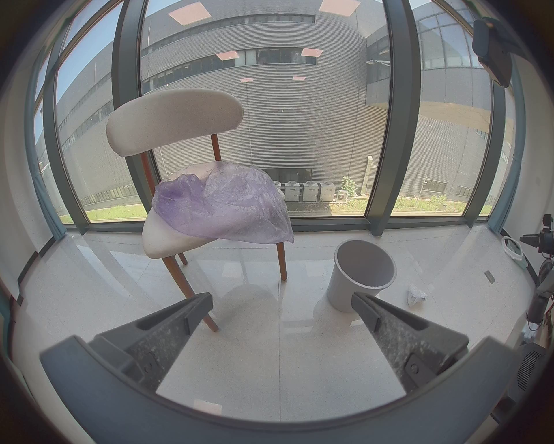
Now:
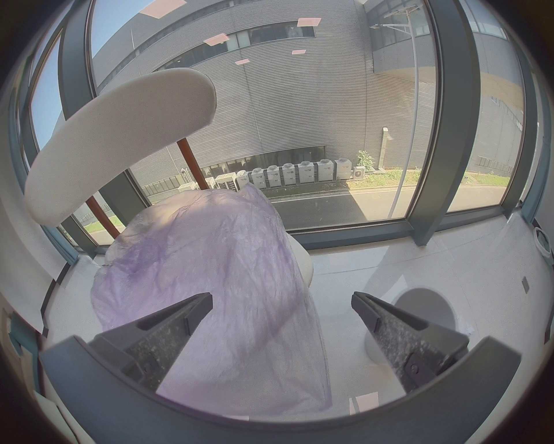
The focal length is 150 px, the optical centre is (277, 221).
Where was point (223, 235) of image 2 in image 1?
[241, 177]
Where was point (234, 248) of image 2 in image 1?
[247, 181]
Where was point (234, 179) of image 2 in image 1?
hidden
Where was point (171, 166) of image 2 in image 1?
[190, 154]
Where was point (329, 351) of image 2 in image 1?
[298, 299]
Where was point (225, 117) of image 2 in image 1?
[238, 128]
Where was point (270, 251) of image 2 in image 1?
[264, 183]
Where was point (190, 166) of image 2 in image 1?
[214, 152]
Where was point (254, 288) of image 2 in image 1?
[257, 190]
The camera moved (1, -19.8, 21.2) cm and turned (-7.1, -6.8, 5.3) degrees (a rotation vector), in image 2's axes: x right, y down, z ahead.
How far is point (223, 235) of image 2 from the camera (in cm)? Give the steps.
Same point in image 1: (241, 177)
Lens distortion: small
Without the rotation = (241, 177) rotated by (7.1, 6.8, -5.3) degrees = (253, 160)
Parallax in y = 160 - 235 = -75 px
Pixels from centre = 160 - 221 = -61 px
Depth = (focal length * move down - pixels from centre * move ahead) / parallax = (150 * (-19.8) - (-61) * 21.2) / (-75) = (-2970 - (-1293.2)) / (-75) = -1676.8 / (-75) = 22.4 cm
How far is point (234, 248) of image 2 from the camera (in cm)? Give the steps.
Same point in image 1: (247, 181)
Lens distortion: small
Without the rotation = (247, 181) rotated by (7.1, 6.8, -5.3) degrees = (260, 163)
Parallax in y = 163 - 248 = -85 px
Pixels from centre = 163 - 221 = -58 px
Depth = (focal length * move down - pixels from centre * move ahead) / parallax = (150 * (-19.8) - (-58) * 21.2) / (-85) = (-2970 - (-1229.6)) / (-85) = -1740.4 / (-85) = 20.5 cm
